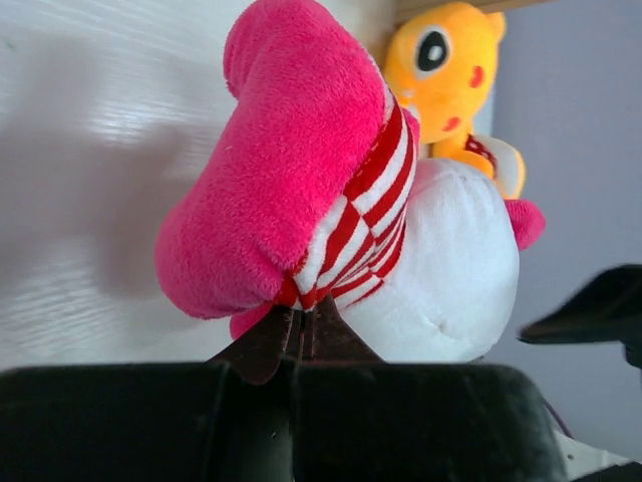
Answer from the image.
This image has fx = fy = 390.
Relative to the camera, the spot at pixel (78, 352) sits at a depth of 6.7 inches.
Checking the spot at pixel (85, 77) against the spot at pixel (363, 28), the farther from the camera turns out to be the spot at pixel (363, 28).
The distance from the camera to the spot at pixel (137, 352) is 7.6 inches.
